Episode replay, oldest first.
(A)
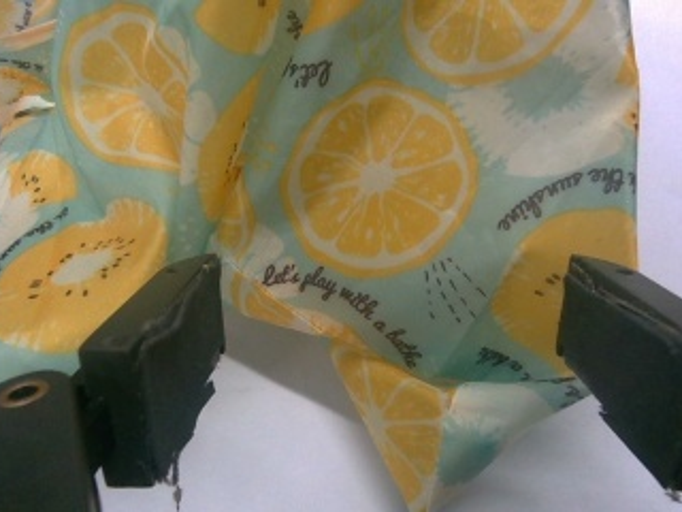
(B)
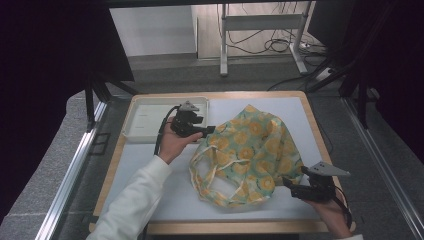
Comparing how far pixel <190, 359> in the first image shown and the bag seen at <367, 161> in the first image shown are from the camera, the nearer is pixel <190, 359> in the first image shown.
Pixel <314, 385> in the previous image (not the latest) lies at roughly 16.3 cm from the camera.
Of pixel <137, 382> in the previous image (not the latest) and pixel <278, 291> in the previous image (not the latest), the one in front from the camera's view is pixel <137, 382> in the previous image (not the latest).
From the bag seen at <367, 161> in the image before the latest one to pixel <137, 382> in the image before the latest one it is 8.7 cm.
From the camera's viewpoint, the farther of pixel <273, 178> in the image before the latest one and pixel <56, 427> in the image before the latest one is pixel <273, 178> in the image before the latest one.
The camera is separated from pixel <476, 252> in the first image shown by 12.0 cm.
